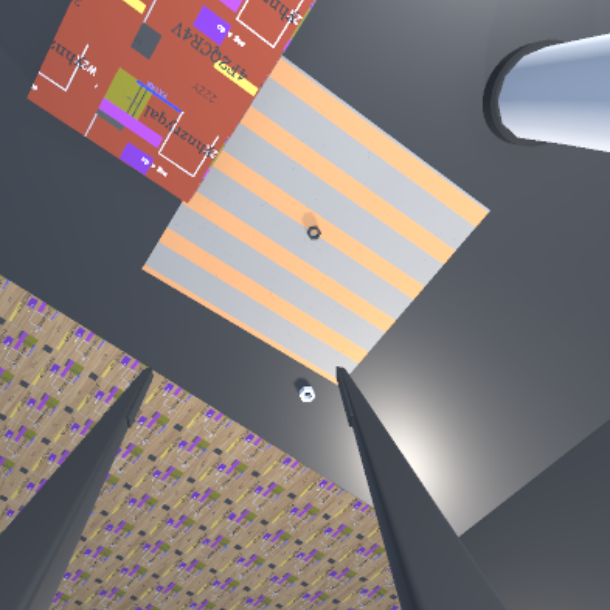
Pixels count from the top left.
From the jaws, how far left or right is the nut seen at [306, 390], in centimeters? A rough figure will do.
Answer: right by 6
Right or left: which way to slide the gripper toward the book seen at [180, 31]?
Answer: left
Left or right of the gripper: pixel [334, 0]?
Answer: right
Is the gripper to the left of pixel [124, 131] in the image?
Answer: No
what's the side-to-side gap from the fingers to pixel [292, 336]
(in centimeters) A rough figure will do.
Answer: right by 4
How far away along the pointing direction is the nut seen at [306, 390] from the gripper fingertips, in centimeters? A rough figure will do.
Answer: 30
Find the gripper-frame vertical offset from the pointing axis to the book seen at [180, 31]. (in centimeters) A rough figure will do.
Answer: up by 17
